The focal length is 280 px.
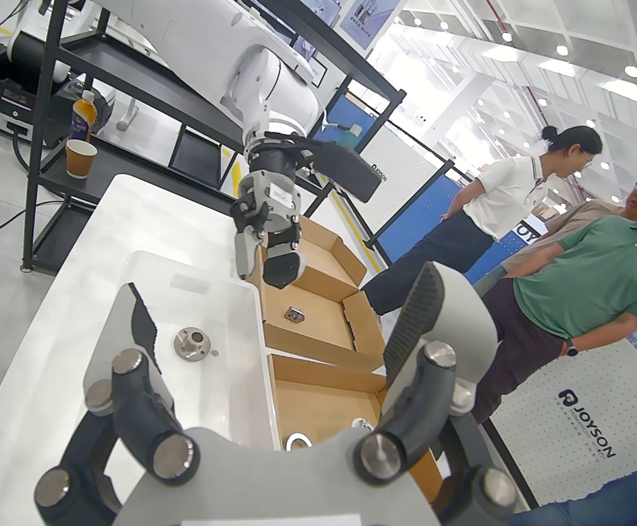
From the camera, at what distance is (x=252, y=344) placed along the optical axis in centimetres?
38.6

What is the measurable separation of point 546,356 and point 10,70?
242.5 centimetres

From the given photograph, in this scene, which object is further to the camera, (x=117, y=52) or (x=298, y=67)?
(x=117, y=52)

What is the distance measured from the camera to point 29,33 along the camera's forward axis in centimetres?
89.6

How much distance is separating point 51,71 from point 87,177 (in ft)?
0.983

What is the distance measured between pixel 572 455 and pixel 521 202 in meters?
1.290

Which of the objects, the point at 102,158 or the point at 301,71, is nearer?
the point at 301,71

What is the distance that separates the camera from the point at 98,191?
724 millimetres

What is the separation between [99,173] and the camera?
76.5 centimetres

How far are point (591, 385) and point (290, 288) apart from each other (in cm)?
173.7

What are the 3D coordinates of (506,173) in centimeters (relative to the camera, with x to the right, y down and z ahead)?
(82.7, -39.1, 124.1)

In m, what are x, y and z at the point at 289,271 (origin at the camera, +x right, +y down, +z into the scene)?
(-0.033, 0.012, 0.308)

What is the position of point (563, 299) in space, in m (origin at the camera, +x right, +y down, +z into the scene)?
(0.854, 0.127, 1.003)

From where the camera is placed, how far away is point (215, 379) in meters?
0.386

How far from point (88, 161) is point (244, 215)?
743 mm

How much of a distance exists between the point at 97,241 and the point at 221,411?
314mm

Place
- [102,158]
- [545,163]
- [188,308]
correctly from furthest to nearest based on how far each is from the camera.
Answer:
[545,163] → [102,158] → [188,308]

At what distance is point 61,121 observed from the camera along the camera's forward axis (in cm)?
104.0

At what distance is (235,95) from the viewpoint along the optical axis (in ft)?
1.101

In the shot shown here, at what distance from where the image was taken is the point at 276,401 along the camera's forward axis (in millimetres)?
426

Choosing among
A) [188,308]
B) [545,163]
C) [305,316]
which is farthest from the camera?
[545,163]

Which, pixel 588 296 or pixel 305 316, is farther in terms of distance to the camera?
pixel 588 296

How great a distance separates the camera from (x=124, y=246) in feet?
1.385
